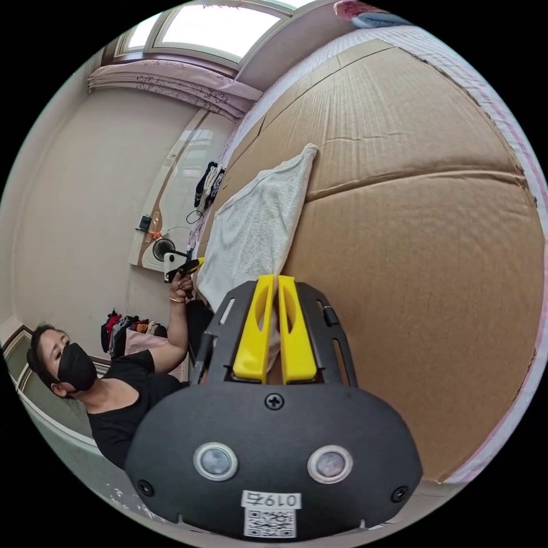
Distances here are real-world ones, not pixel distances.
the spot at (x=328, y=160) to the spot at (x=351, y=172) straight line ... 13.0 cm.
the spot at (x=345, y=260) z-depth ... 33.3 cm.
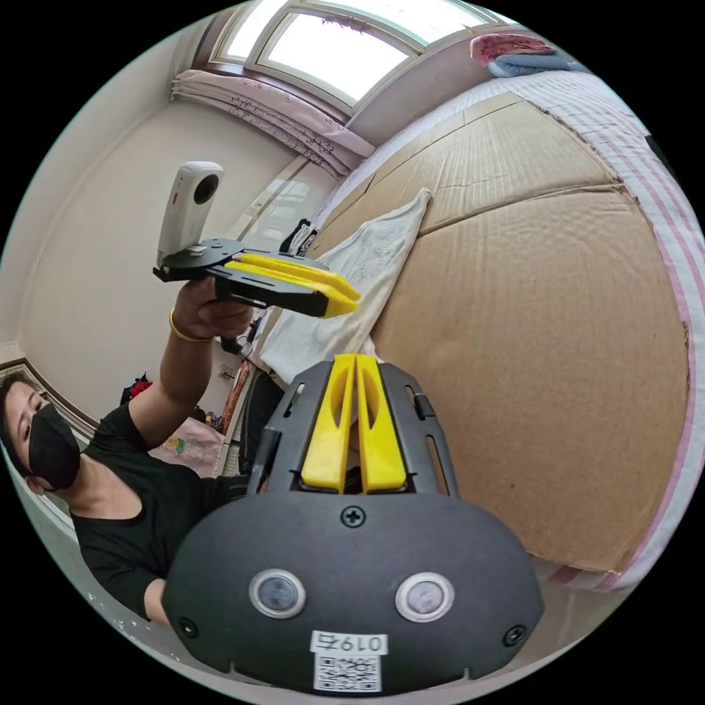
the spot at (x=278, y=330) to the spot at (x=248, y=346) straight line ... 212.2 cm.
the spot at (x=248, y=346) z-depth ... 339.2 cm.
